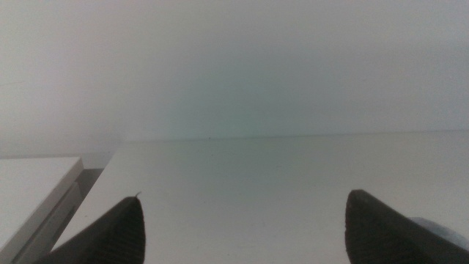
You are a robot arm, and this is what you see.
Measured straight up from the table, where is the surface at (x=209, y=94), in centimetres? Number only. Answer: 9.4
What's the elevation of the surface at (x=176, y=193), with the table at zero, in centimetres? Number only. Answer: 0.0
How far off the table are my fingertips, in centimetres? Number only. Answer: 20.2
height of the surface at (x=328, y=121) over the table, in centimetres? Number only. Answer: 2.7
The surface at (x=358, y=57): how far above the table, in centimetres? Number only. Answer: 15.2
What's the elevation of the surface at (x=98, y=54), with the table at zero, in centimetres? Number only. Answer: 17.8
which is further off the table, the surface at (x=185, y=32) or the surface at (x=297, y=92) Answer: surface at (x=185, y=32)
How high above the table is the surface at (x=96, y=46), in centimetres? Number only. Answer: 19.1
